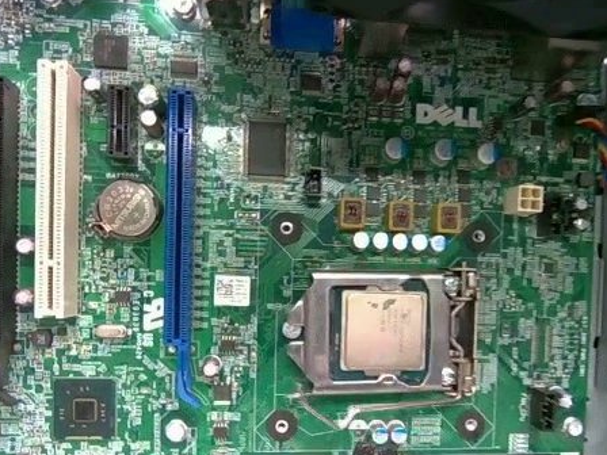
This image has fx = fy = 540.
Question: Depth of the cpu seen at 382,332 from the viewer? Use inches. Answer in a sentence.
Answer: Looking through the camera, the cpu seen at 382,332 is about 8 in away.

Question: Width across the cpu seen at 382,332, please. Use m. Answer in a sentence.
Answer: The cpu seen at 382,332 is roughly 0.03 m across.

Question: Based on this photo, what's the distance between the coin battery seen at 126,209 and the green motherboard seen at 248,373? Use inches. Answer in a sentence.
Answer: The direct distance between the coin battery seen at 126,209 and the green motherboard seen at 248,373 works out to 3 in.

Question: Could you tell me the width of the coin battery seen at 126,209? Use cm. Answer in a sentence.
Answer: The width of the coin battery seen at 126,209 is 2 cm.

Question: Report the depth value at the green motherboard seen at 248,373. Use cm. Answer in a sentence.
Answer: The range from the camera to the green motherboard seen at 248,373 is 20 cm.

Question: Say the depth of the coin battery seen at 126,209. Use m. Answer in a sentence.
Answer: The range from the camera to the coin battery seen at 126,209 is 0.19 m.

